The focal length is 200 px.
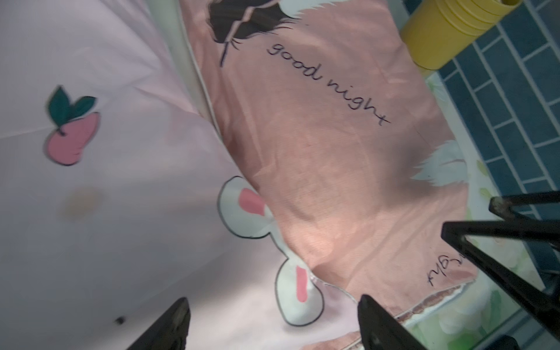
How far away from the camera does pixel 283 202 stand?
0.700 feet

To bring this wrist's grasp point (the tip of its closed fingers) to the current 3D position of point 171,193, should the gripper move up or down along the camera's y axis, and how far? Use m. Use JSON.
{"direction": "up", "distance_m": 0.040}

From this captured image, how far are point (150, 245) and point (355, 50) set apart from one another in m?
0.339

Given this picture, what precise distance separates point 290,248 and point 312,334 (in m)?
0.072

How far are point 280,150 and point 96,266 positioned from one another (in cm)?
18.5

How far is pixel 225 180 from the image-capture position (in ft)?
0.630

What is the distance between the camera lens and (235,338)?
0.149 metres

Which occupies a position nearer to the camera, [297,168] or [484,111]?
[297,168]

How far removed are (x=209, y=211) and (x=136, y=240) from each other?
59mm

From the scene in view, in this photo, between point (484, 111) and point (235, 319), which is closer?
point (235, 319)

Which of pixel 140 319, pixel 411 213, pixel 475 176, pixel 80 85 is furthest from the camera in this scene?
pixel 475 176

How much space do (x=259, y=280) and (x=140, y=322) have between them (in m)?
0.091

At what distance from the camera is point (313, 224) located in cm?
21.1

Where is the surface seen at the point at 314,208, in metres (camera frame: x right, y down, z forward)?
(0.041, 0.028, 0.214)

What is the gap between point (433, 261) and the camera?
0.313 m

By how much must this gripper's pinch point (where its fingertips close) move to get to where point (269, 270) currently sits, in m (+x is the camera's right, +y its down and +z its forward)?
(-0.006, 0.024, 0.080)

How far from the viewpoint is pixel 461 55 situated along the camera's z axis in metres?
0.453

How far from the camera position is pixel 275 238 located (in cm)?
19.0

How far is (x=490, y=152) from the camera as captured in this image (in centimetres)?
45.6

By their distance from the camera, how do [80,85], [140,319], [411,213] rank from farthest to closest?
[411,213]
[80,85]
[140,319]

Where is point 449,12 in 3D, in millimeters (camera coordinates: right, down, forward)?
(263, -240, 297)

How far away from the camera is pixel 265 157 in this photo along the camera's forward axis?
0.225 m

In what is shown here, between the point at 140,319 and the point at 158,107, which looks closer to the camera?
the point at 140,319

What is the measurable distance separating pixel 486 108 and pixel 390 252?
0.432m

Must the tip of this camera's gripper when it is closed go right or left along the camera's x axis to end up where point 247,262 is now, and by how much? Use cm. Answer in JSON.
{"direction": "left", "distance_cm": 2.5}

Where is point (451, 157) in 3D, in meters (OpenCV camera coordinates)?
(0.247, -0.031, 0.276)

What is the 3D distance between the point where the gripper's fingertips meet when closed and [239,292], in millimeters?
77
